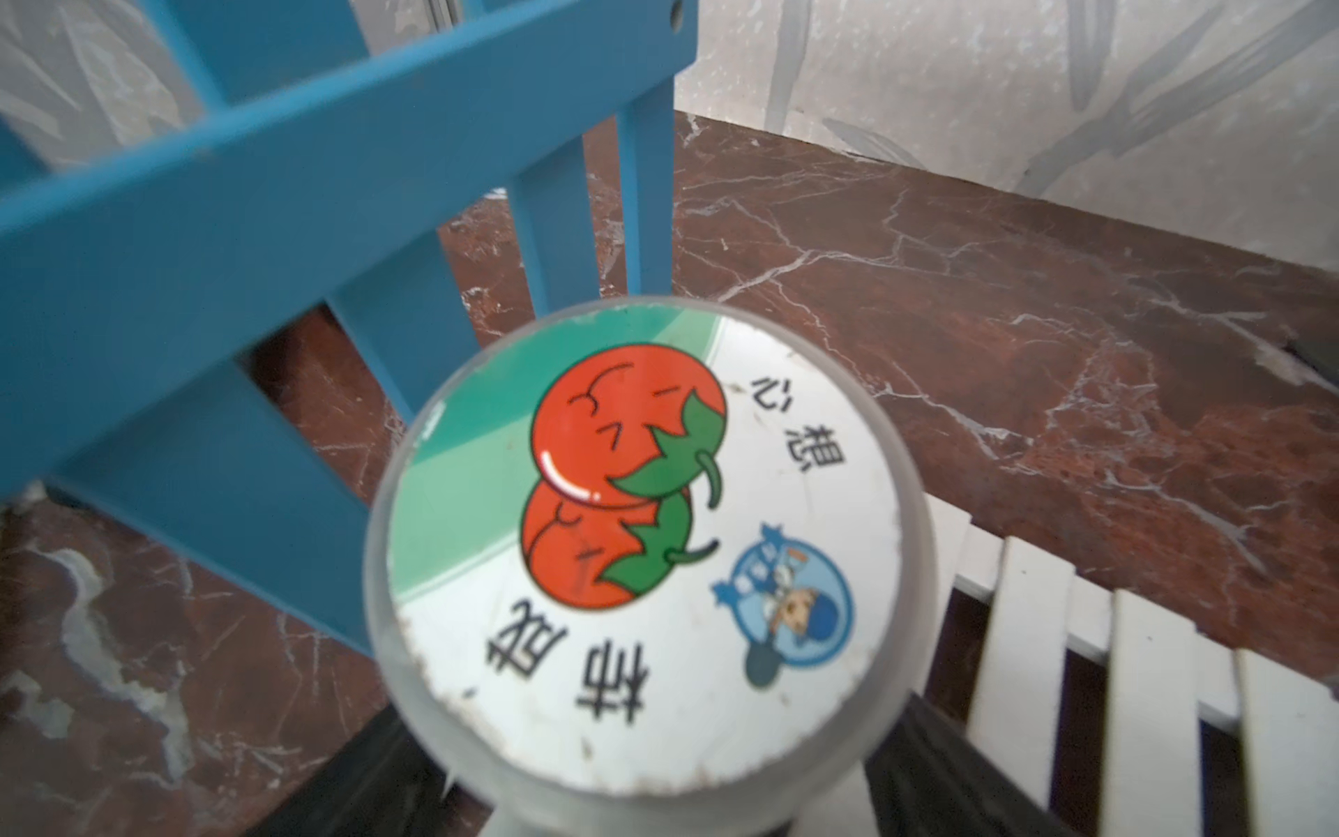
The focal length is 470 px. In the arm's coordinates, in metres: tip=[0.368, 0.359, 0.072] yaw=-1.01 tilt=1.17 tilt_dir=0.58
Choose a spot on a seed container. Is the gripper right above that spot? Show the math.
Seed container: at (637, 549)
Going straight down, the gripper lands at: (657, 690)
Error right in the image ~ -0.001 m
Error up in the image ~ 0.008 m
Image right, in the arm's axes = (cos(yaw), sin(yaw)) = (cos(-1.01), sin(-1.01)) = (0.532, -0.847)
Image up, in the arm's axes = (-sin(yaw), cos(yaw)) = (0.847, 0.532)
Move = error right * image right + error up * image up = -0.001 * (0.532, -0.847) + 0.008 * (0.847, 0.532) = (0.006, 0.005) m
Goal = tip + move = (0.368, 0.359) + (0.006, 0.005) = (0.374, 0.364) m
Distance to move = sqrt(0.006**2 + 0.005**2) = 0.008 m
Lined up (within 0.02 m)? 0.008 < 0.02, so yes
